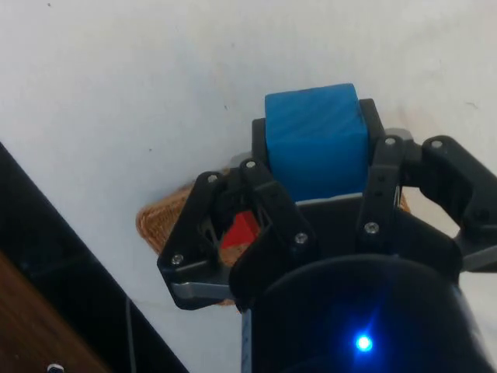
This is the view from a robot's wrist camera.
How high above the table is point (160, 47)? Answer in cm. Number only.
0
